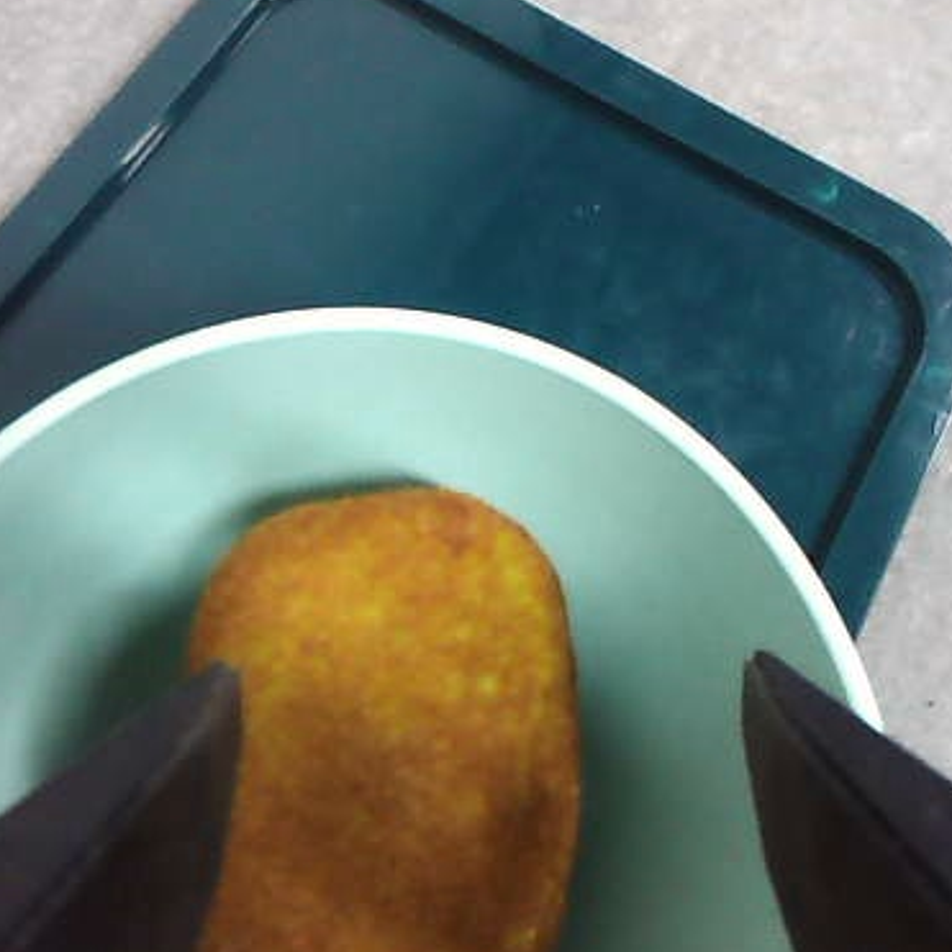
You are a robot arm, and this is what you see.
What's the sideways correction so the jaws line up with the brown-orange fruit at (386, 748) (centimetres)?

1.4 centimetres to the left

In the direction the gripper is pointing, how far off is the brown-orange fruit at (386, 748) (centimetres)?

1.1 centimetres

